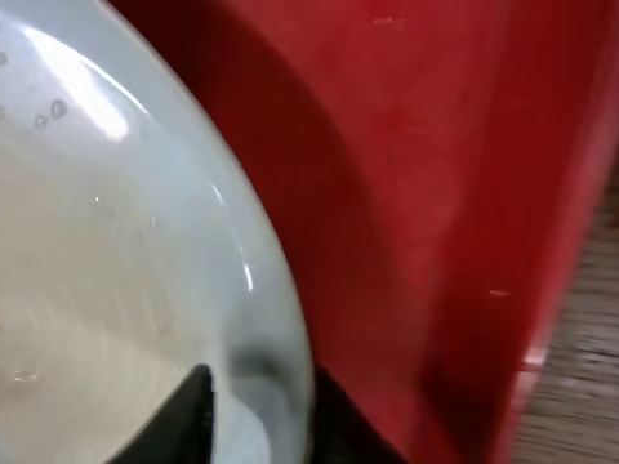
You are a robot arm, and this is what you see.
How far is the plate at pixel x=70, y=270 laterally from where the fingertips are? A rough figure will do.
4cm left
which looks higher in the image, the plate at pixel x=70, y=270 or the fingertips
the plate at pixel x=70, y=270
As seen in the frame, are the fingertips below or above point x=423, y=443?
above
